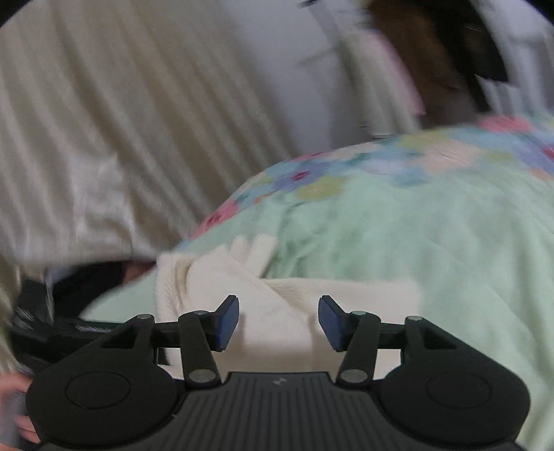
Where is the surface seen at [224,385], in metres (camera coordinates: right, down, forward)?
(-0.013, 0.034, 0.053)

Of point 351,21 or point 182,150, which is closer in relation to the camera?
point 351,21

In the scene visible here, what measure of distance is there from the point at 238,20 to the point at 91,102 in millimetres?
996

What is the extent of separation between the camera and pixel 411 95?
643 mm

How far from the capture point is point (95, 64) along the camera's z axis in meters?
0.619

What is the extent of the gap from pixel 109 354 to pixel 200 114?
1169mm

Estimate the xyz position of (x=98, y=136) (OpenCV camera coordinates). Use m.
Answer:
(-0.576, -0.332, 0.637)

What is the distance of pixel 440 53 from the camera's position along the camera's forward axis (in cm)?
51.4

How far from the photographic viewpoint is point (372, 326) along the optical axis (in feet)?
0.272

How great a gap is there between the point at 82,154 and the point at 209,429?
34.26 inches

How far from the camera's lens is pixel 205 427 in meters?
0.040

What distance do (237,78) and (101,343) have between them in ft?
4.525

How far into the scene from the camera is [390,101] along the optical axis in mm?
675

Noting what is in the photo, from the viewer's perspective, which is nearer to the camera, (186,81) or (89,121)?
(89,121)

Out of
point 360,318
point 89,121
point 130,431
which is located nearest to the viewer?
point 130,431

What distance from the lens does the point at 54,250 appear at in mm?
540

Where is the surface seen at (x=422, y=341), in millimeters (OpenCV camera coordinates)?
(45, 32, 68)

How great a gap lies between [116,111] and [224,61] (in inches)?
25.03

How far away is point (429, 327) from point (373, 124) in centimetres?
83.7

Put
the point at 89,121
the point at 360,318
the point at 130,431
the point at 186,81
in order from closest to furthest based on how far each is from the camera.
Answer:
the point at 130,431, the point at 360,318, the point at 89,121, the point at 186,81

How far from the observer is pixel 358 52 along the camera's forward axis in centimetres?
65.8

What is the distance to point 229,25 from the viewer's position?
1055mm

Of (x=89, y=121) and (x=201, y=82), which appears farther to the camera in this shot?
(x=201, y=82)
